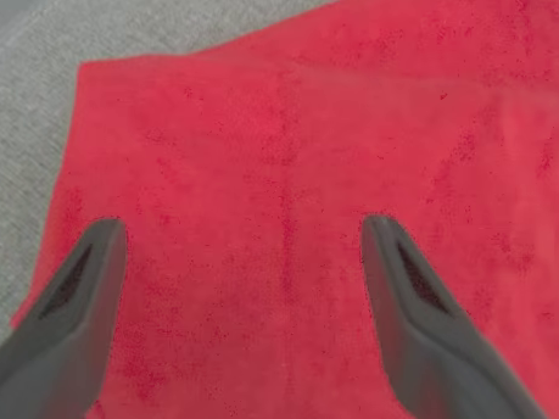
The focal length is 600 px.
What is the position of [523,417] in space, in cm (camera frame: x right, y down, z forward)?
(2.8, 2.4, 7.4)

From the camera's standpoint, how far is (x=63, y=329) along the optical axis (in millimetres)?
78

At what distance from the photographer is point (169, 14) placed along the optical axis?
0.648 ft

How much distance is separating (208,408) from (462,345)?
0.261 ft

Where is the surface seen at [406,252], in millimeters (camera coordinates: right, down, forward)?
(20, 7, 100)

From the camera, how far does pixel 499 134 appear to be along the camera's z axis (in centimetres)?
17.8

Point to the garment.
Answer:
(417,140)

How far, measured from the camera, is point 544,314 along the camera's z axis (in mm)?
158

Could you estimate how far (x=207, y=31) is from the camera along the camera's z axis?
0.681ft

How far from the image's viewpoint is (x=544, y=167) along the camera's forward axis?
17.6 cm

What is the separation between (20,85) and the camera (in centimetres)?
17.1

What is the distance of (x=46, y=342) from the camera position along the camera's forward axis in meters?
0.076
